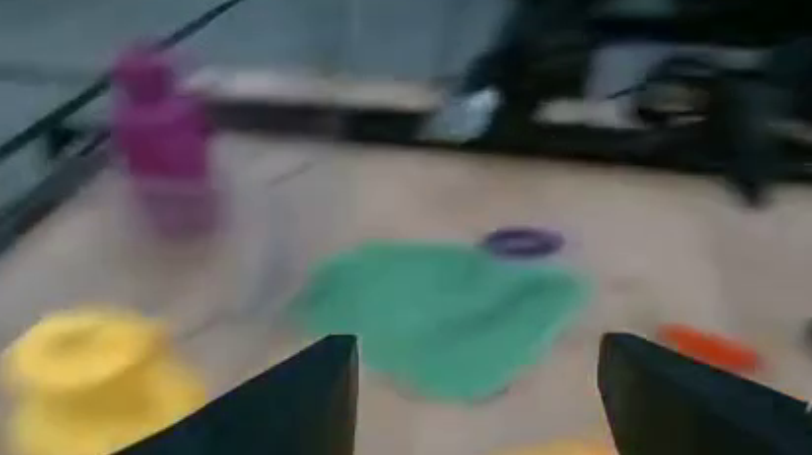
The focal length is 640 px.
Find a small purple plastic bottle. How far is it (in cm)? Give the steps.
Location: (160, 109)
Edge pixels: (152, 50), (172, 235)
Apparent size = sqrt((172 - 152)**2 + (235 - 50)**2) = 186 px
Real size ~ 15.2 cm
Distance from the camera = focal length * real size / apparent size = 640 * 15.2 / 186 = 52.3 cm
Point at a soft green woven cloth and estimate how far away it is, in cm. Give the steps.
Location: (458, 314)
Edge pixels: (306, 287), (547, 345)
Apparent size = sqrt((547 - 306)**2 + (345 - 287)**2) = 248 px
Real size ~ 19.5 cm
Distance from the camera = focal length * real size / apparent size = 640 * 19.5 / 248 = 50.3 cm
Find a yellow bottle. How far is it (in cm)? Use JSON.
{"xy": [93, 377], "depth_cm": 26.7}
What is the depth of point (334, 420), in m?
0.089
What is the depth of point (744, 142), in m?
0.373
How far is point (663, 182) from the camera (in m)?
0.662
